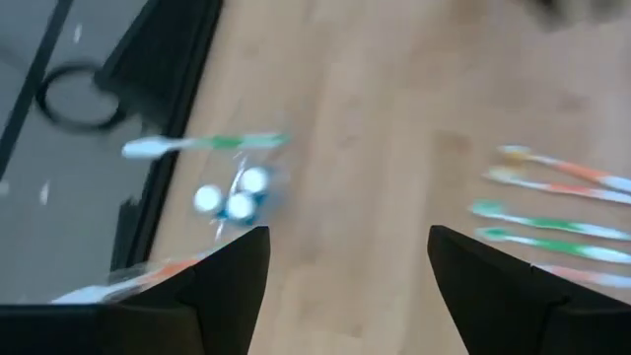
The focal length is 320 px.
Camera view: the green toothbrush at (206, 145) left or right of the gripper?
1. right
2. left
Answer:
2. left
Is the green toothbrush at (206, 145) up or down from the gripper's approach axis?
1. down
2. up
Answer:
1. down
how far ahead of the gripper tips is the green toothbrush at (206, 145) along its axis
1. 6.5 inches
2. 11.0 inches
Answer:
2. 11.0 inches
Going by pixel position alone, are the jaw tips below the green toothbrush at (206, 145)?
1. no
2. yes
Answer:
2. yes
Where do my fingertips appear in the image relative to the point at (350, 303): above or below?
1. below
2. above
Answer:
2. above
